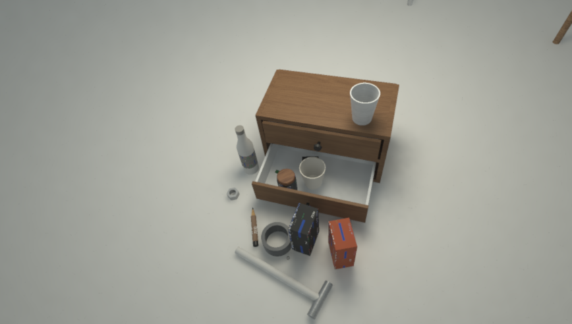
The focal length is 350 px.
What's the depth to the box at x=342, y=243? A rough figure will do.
960 mm

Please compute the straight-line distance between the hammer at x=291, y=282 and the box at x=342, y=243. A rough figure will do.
213 mm

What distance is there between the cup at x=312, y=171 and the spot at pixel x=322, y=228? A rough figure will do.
210 mm

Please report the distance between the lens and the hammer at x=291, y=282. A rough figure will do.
1043 mm

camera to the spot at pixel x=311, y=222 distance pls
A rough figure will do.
1003 mm

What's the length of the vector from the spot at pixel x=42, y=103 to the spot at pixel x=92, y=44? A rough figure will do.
467 mm

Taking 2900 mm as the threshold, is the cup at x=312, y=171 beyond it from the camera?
no

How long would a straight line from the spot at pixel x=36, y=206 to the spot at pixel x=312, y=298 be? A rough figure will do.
1106 mm

